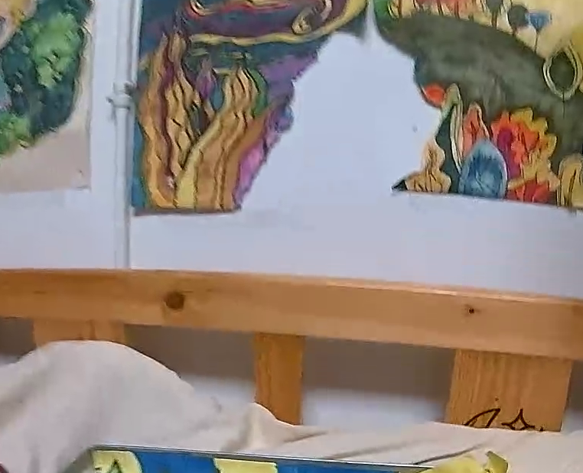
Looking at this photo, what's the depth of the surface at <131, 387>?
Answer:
518 mm
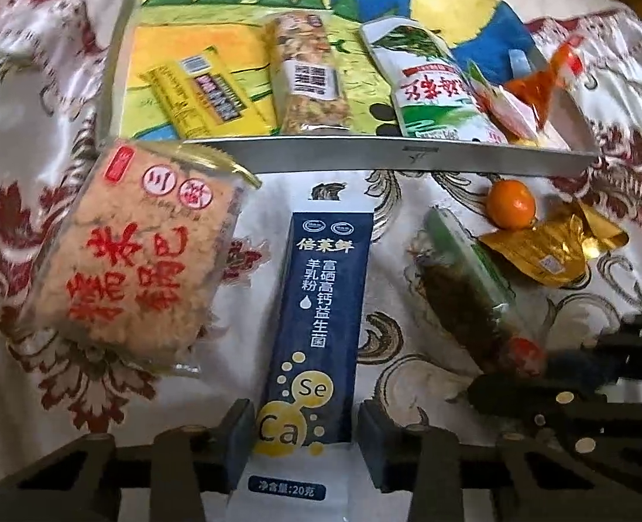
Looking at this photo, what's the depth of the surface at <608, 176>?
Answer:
308 mm
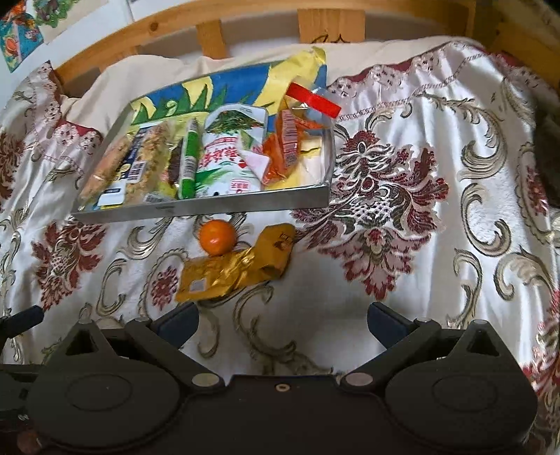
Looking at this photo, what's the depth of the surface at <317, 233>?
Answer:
208 mm
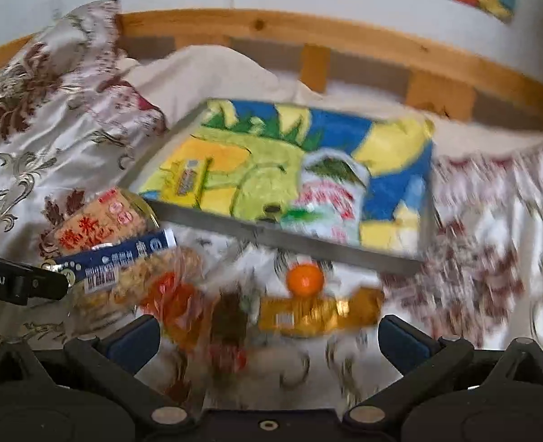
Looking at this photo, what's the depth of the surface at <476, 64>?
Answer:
435 mm
